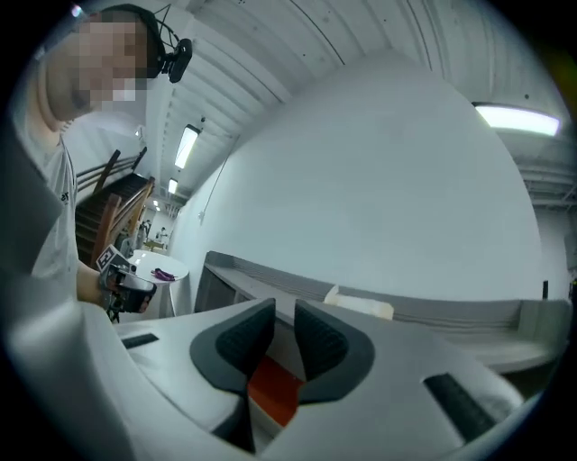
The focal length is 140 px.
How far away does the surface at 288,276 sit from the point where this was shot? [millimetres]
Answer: 357
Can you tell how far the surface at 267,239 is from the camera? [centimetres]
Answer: 49.0
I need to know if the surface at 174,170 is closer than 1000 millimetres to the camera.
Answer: No
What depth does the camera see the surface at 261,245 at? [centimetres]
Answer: 50.2
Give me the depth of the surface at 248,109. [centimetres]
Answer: 122.8
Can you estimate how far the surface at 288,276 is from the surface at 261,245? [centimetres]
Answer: 19.2
